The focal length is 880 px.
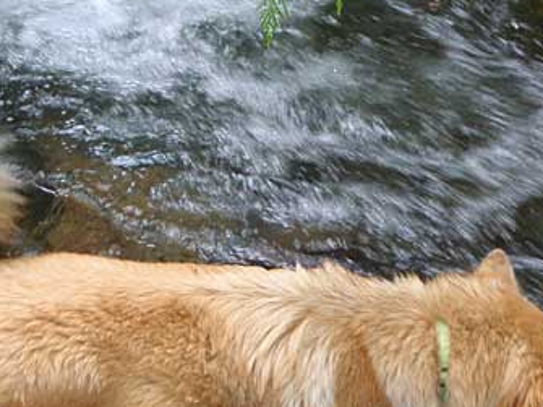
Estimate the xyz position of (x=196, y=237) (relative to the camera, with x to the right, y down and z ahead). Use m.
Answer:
(-0.39, 0.19, 4.79)

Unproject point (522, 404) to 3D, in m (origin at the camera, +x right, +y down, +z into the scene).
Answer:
(1.00, 0.80, 3.42)

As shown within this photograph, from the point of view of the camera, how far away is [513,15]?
698 cm

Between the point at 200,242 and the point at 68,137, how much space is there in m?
1.25

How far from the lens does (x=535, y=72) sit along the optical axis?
6512 mm

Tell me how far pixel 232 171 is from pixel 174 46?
1.47 m

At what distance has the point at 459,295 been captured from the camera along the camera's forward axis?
11.9ft

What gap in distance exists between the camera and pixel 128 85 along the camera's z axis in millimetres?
6002

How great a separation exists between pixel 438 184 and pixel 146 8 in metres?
2.69

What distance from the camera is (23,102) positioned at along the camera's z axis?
5.77 metres

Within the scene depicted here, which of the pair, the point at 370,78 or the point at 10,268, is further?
the point at 370,78

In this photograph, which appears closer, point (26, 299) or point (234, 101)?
point (26, 299)

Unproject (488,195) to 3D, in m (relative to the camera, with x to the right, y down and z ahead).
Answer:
(1.37, -0.05, 5.46)

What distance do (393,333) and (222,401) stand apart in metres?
0.73

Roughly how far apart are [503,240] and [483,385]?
183 centimetres

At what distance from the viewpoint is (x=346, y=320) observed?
11.6ft

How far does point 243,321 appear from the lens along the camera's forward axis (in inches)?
136

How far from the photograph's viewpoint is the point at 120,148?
5.40 metres

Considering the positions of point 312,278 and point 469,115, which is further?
point 469,115

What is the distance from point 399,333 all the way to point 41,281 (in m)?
1.40

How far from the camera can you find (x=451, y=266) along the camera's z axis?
4.98m

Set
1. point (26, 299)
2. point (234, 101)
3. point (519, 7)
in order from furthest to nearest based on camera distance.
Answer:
point (519, 7) > point (234, 101) > point (26, 299)

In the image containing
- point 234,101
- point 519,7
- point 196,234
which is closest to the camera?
point 196,234
